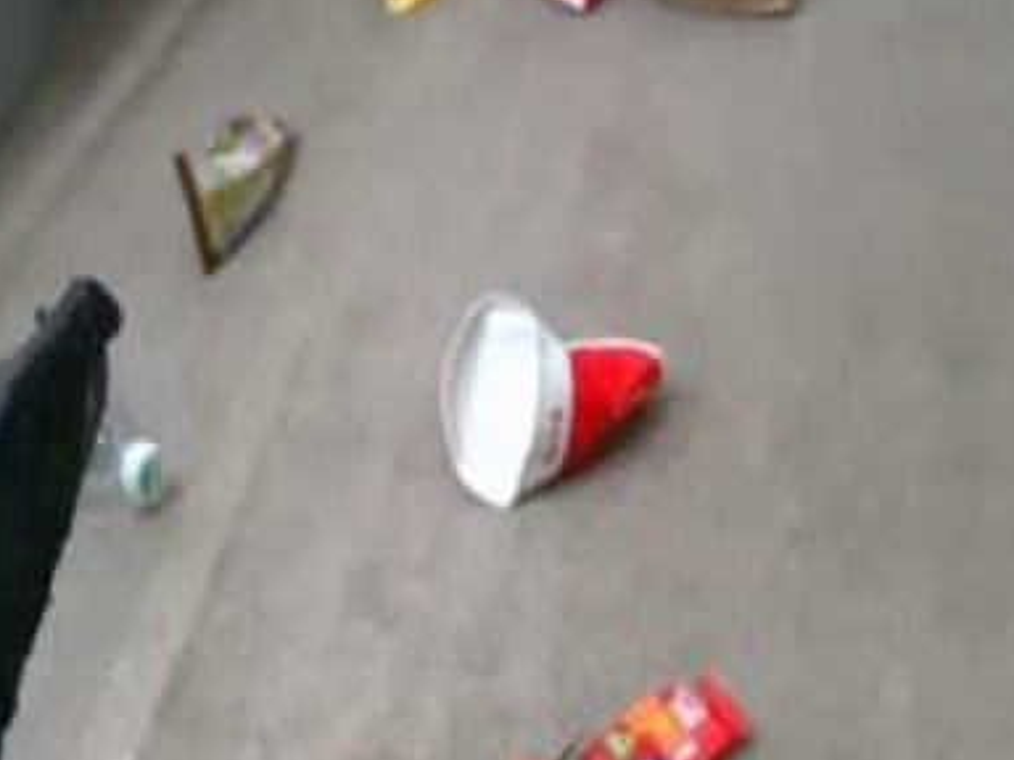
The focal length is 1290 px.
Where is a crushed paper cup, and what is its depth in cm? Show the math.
Position in the image: (540, 402)
Endpoints: (443, 382), (616, 439)
Size in the image = sqrt((616 - 443)^2 + (439 - 382)^2) = 182 px
Physical size: about 11.5 cm
Depth = focal length * physical size / size in the image = 1290 * 11.5 / 182 = 81.5 cm
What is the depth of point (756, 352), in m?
0.855
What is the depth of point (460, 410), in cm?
82.3
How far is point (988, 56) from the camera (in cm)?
106.8
